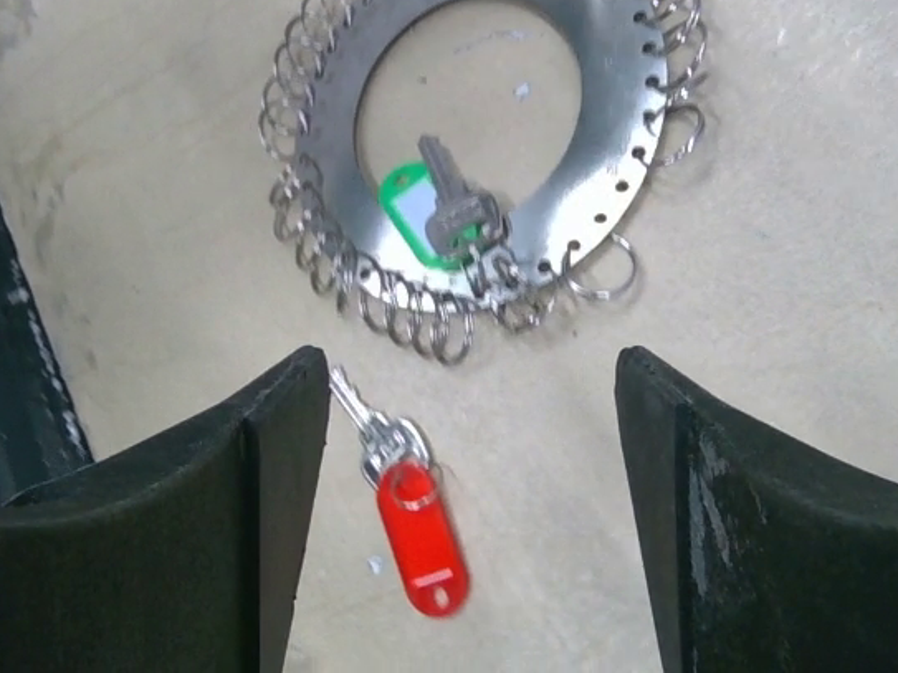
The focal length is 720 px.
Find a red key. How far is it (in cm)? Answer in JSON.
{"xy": [424, 548], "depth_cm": 22.4}
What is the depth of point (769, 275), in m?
0.200
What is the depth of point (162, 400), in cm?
28.7
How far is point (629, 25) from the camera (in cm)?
22.8
